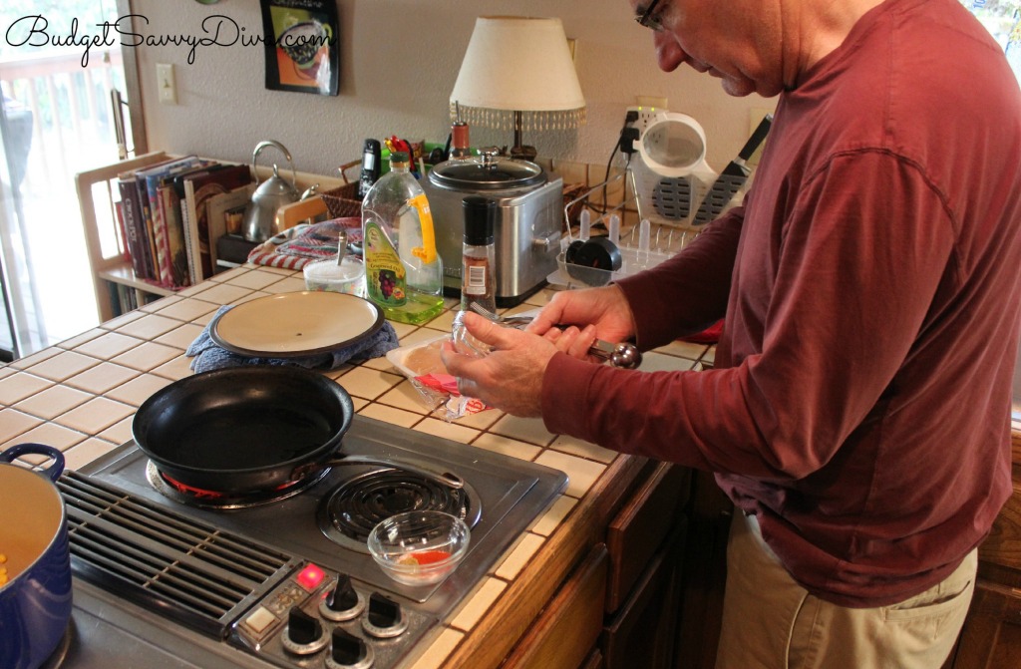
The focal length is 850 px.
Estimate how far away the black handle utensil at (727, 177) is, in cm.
169.8
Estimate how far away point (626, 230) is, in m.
1.748
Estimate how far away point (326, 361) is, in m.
1.262
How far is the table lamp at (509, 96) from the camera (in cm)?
171.1
